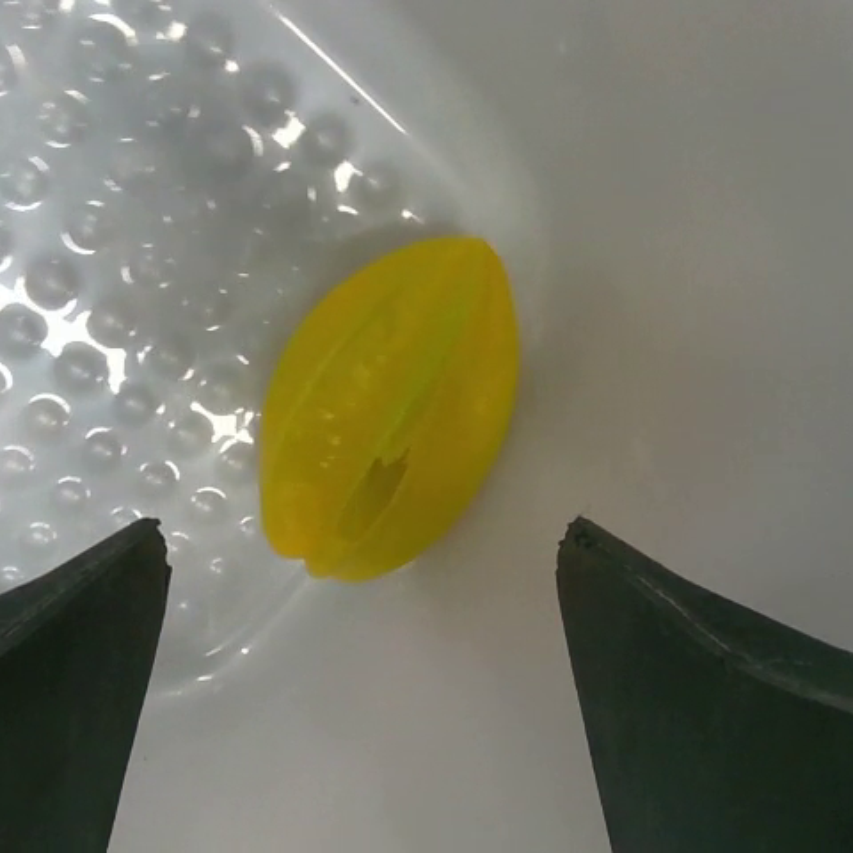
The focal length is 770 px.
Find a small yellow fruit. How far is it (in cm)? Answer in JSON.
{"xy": [390, 409], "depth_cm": 18.7}
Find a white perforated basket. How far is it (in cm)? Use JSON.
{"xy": [772, 214], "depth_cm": 13.1}
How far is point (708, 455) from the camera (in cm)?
15.7
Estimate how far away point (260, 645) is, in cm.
25.8
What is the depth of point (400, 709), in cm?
20.5
